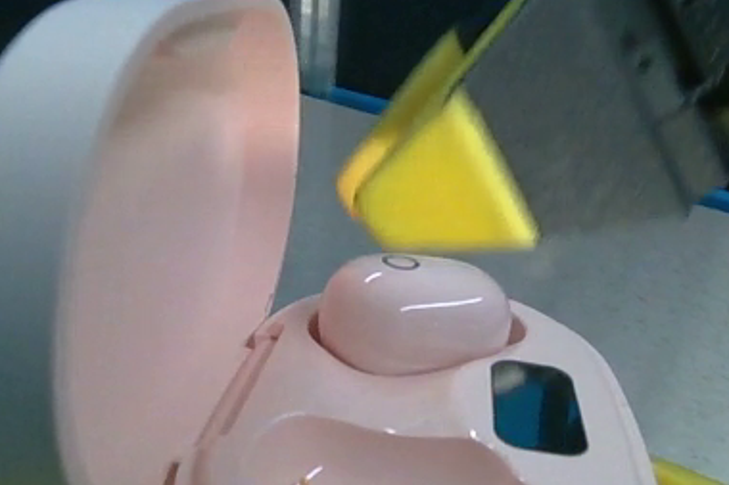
What's the span of the earbud at pixel (398, 313) along its longest direction in mm?
21mm
Estimate the distance between the camera and the earbud at pixel (398, 313).
a. 77mm
b. 17mm
c. 37mm
a.
